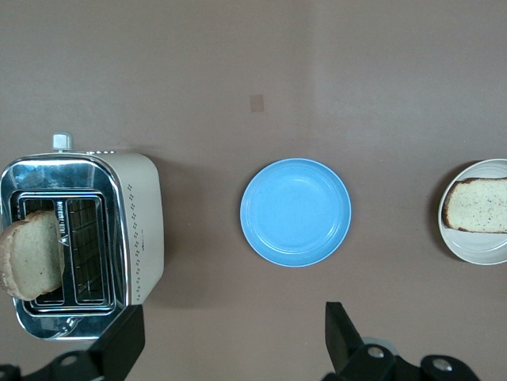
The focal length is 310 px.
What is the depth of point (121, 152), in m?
0.549
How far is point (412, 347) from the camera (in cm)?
61.7
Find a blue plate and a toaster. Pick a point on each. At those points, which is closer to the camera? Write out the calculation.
Blue plate: at (296, 209), depth ≈ 56.4 cm
Toaster: at (103, 194), depth ≈ 37.8 cm
Compare the depths: 37.8 < 56.4
Closer to the camera: toaster
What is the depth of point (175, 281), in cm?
58.7
